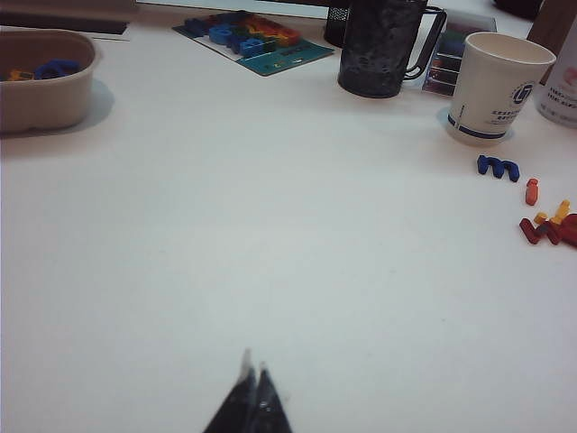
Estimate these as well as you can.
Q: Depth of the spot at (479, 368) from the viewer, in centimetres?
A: The distance from the camera to the spot at (479, 368) is 21.5 centimetres.
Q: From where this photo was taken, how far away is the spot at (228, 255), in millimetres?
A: In camera coordinates, the spot at (228, 255) has a depth of 256 millimetres.
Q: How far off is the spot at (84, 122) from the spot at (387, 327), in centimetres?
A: The spot at (387, 327) and the spot at (84, 122) are 29.9 centimetres apart.
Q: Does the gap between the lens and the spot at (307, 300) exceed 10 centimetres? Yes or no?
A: yes
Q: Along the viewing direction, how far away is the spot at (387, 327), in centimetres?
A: In camera coordinates, the spot at (387, 327) has a depth of 22.8 centimetres.
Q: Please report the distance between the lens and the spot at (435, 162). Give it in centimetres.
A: From where the picture was taken, the spot at (435, 162) is about 36.4 centimetres away.
